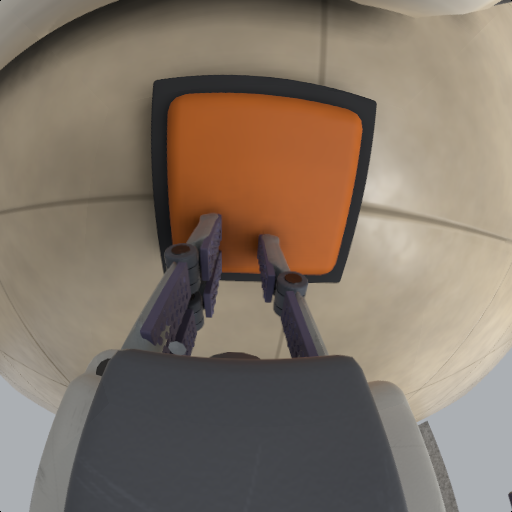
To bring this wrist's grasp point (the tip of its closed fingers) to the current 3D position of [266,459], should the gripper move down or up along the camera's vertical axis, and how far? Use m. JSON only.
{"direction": "down", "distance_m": 0.015}

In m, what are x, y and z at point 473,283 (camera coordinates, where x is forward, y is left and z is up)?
(0.282, -0.442, -0.056)

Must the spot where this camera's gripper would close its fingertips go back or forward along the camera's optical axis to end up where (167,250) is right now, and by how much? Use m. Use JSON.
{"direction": "back", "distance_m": 0.043}

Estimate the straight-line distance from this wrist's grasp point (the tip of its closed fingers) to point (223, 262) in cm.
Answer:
2.6

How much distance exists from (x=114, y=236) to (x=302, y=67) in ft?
0.836

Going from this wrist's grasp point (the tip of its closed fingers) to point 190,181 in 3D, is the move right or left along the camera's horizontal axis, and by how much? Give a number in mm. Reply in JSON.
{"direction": "left", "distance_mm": 30}

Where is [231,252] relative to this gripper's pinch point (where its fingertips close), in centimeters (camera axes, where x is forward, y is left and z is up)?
(1.9, 0.7, 0.4)

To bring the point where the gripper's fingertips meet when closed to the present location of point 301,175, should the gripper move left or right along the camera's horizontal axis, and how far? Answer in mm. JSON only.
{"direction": "right", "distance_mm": 38}

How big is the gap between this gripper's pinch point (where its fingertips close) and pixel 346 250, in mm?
96

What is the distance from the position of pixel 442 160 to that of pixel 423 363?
0.523 m

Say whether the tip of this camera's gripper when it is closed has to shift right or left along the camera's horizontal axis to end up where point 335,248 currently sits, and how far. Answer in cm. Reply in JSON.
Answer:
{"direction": "right", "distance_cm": 6.9}

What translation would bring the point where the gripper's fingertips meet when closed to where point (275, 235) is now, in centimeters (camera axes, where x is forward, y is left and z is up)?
(1.4, -2.3, 1.5)

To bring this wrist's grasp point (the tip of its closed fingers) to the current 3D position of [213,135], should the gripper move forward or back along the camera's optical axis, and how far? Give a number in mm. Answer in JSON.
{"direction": "back", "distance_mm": 20}

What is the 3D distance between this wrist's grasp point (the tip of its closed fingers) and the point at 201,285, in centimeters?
3.1

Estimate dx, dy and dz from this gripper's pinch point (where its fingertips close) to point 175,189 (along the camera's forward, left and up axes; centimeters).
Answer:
(-0.4, 4.1, 4.4)

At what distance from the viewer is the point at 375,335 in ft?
1.031

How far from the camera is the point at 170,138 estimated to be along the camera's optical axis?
113 mm

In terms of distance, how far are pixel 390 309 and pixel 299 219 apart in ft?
0.830

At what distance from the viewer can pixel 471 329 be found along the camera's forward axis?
0.378 metres

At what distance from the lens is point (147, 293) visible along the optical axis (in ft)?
0.812
